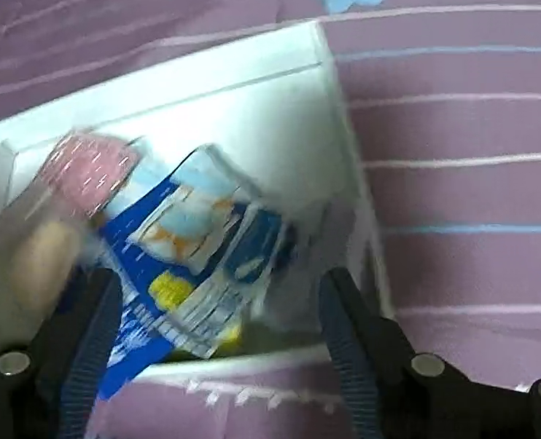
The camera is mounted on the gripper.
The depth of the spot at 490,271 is 21.2 cm.
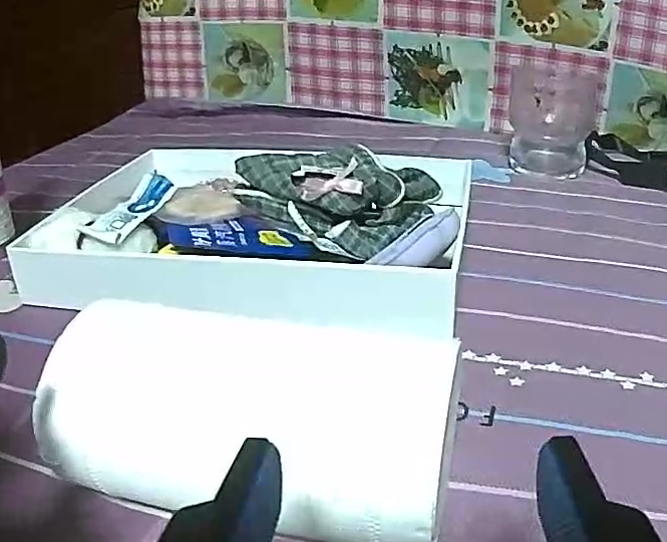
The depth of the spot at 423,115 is 70.3 cm.
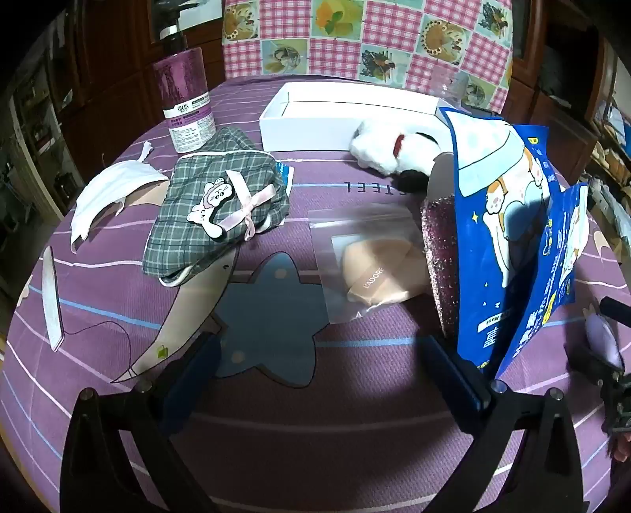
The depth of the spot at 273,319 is 12.3 cm.
